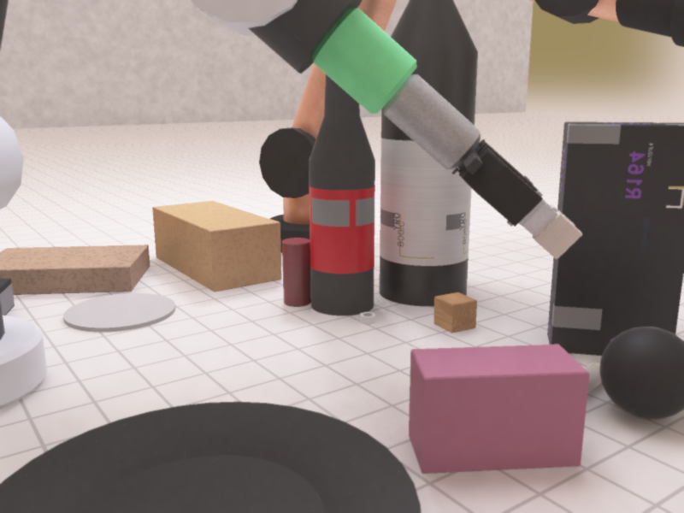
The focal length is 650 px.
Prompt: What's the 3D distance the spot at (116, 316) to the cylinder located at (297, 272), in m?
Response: About 0.166 m

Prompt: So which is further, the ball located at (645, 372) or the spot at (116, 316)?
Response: The spot at (116, 316)

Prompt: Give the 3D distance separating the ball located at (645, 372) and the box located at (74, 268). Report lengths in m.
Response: About 0.527 m

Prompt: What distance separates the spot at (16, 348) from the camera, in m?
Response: About 0.431 m

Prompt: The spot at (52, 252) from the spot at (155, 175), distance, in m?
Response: About 0.886 m

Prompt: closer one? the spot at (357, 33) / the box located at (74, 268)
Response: The spot at (357, 33)

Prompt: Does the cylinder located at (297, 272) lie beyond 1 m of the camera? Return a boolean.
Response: False

